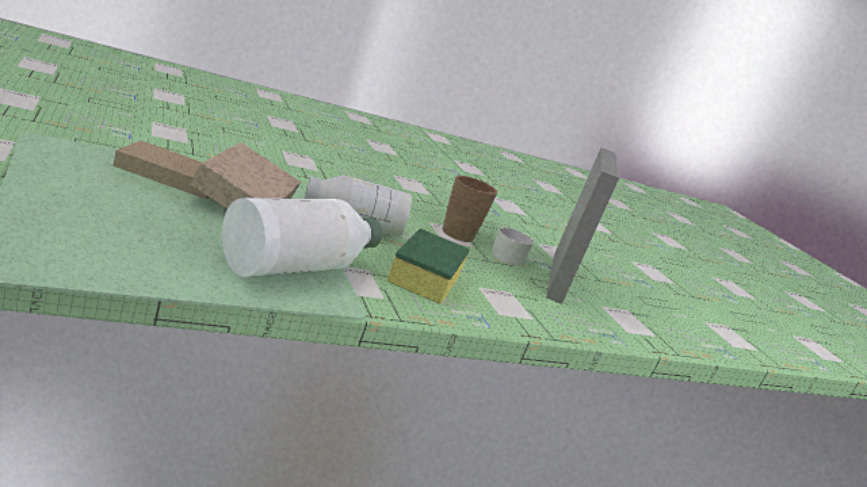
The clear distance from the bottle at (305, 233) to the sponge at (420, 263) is 0.020 m.
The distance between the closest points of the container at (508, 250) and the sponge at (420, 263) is 0.104 m.
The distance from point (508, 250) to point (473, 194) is 0.082 m.
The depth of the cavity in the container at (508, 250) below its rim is 0.027 m.
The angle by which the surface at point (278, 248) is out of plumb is 11 deg.
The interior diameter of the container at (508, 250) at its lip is 0.044 m.
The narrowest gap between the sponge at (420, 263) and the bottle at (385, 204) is 0.022 m.
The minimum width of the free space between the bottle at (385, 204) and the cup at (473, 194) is 0.072 m.
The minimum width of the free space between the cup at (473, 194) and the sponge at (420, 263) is 0.104 m.
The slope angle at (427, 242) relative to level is 0 deg.
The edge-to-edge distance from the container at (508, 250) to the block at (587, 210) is 0.035 m.
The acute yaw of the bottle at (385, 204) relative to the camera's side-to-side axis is 8 deg.
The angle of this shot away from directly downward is 70 deg.
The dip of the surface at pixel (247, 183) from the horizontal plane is 15 deg.
